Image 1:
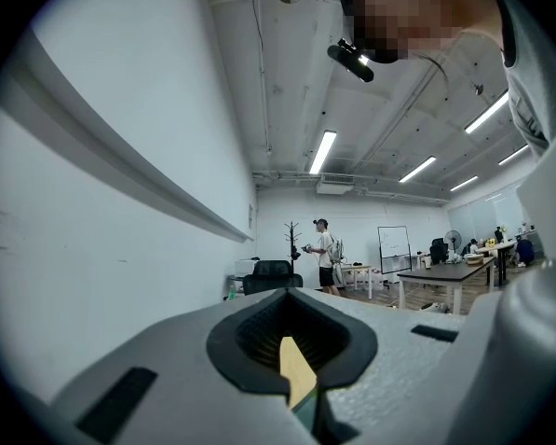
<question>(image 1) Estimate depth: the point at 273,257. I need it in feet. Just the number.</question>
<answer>12.5</answer>
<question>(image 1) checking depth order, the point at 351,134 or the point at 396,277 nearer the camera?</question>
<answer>point at 351,134</answer>
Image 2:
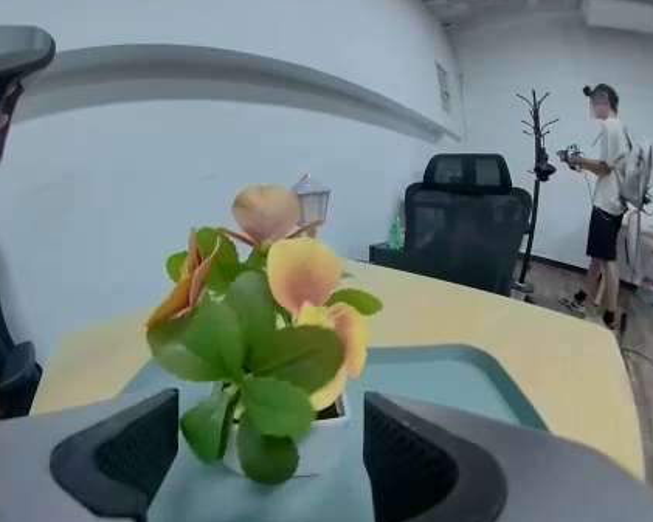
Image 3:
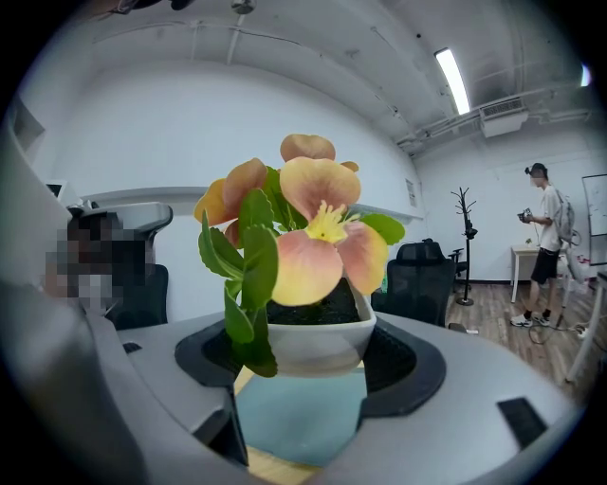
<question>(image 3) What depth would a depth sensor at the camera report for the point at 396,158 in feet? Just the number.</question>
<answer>7.4</answer>
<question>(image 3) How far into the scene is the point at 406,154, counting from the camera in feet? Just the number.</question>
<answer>8.5</answer>
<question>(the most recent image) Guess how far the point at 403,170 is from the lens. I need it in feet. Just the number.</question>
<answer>7.7</answer>
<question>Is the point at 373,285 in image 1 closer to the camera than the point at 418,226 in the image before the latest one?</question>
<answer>no</answer>
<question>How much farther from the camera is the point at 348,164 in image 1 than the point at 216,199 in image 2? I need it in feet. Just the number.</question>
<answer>8.5</answer>
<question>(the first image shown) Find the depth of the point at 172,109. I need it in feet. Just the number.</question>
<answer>2.0</answer>
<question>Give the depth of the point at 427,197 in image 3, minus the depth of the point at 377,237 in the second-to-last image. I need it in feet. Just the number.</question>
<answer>2.3</answer>
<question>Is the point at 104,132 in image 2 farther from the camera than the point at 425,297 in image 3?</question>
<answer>no</answer>
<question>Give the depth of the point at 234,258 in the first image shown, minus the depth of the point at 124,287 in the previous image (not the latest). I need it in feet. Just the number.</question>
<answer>5.8</answer>
